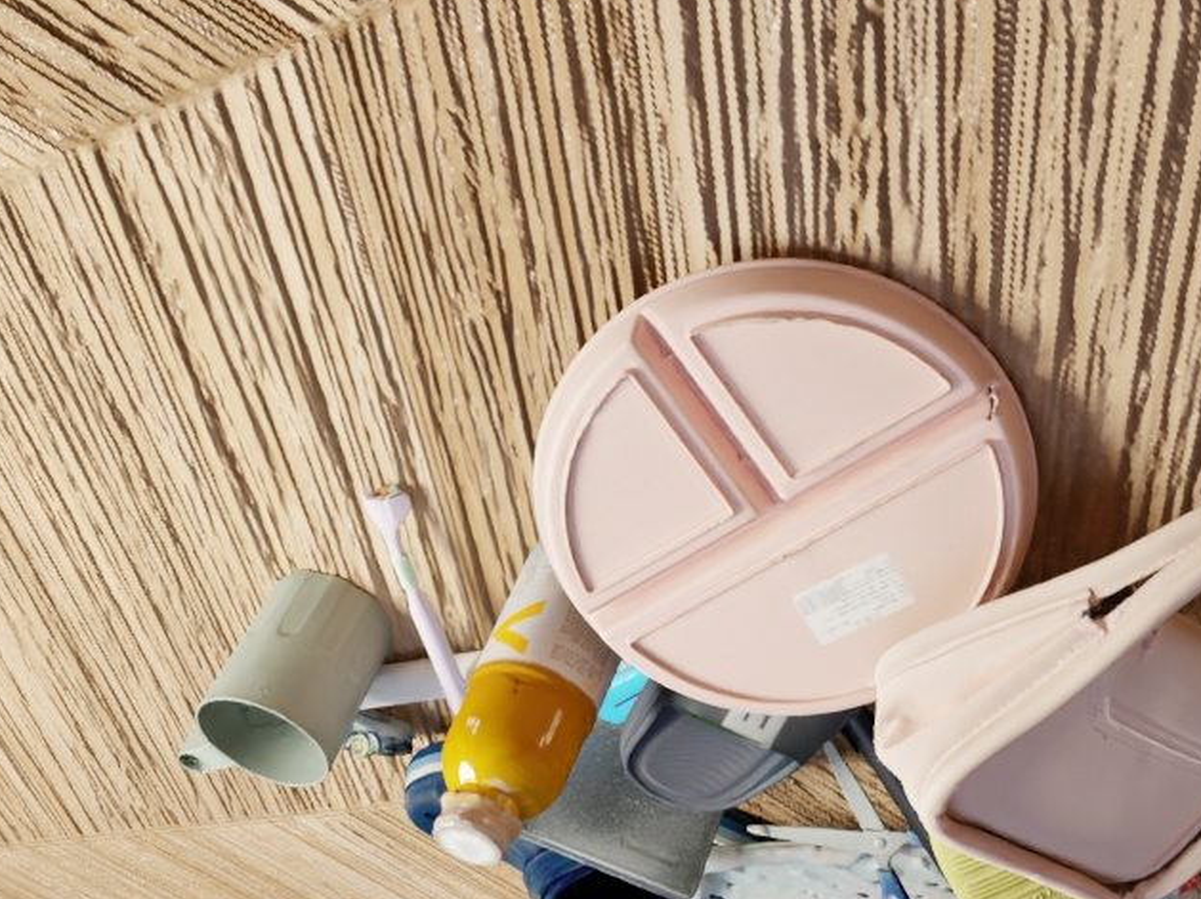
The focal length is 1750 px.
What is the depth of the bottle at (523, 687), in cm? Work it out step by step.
Endpoints: (573, 605), (452, 856)
Real size ≈ 14.3 cm
Apparent size = sqrt((573 - 452)^2 + (856 - 605)^2) = 279 px
Depth = focal length * real size / apparent size = 1750 * 14.3 / 279 = 89.7 cm
